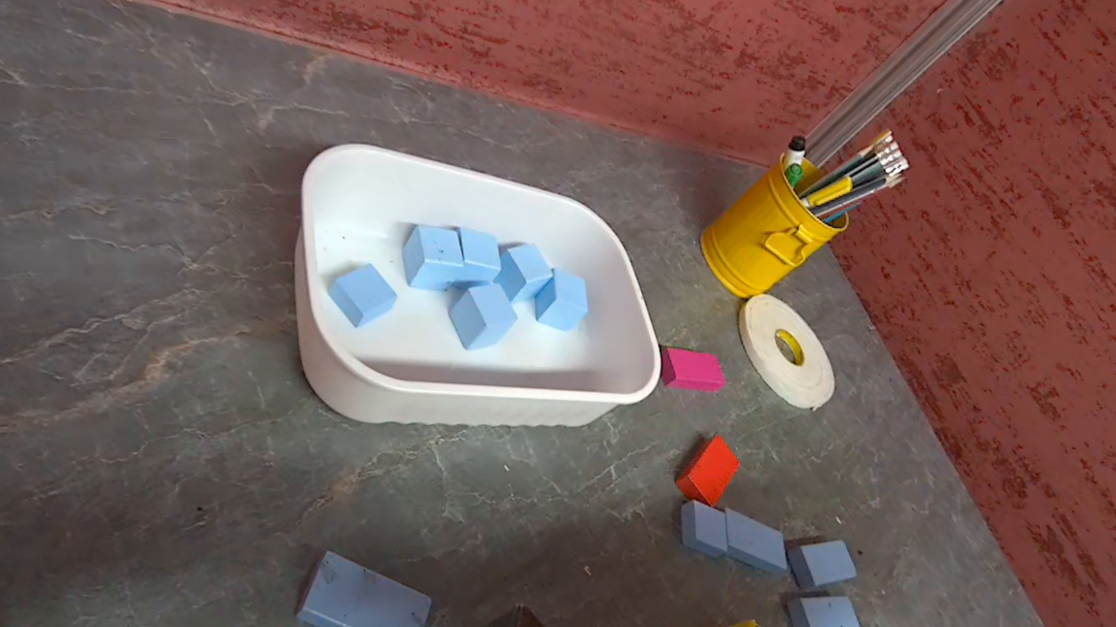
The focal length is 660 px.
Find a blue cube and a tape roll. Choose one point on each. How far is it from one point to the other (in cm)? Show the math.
Blue cube: pixel (479, 313), depth ~ 43.7 cm
Tape roll: pixel (777, 329), depth ~ 68.4 cm
Difference across the image ~ 28.6 cm
Depth difference = 68.4 - 43.7 = 24.7 cm
Straight-line distance = sqrt(difference across the image**2 + depth difference**2) = sqrt(28.6**2 + 24.7**2) = 37.8 cm
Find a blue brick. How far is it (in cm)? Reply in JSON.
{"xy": [362, 293], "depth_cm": 41.3}
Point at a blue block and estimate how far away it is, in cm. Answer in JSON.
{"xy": [355, 605], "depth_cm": 32.1}
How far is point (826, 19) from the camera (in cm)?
73.4
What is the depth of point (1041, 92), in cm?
73.7
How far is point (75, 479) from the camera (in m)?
0.298
